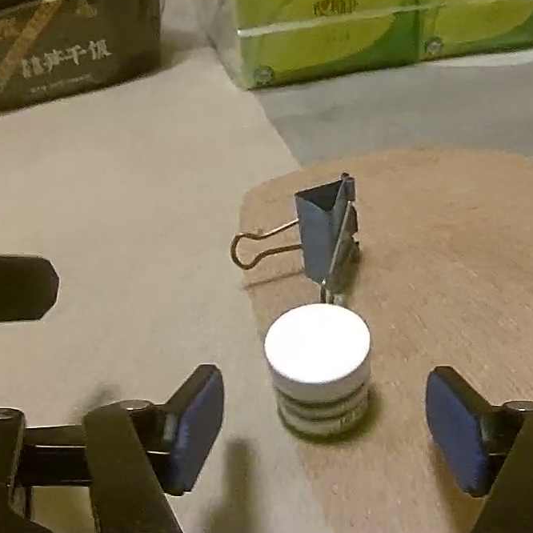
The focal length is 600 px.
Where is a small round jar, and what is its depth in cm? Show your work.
Position in the image: (318, 344)
Edge pixels: (317, 303), (317, 438)
Apparent span = 438 - 303 = 135 px
Physical span: about 4.2 cm
Distance from the camera = focal length * physical span / apparent span = 600 * 4.2 / 135 = 18.7 cm
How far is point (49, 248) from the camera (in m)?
0.270
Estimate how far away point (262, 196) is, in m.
0.294
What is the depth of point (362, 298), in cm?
23.0
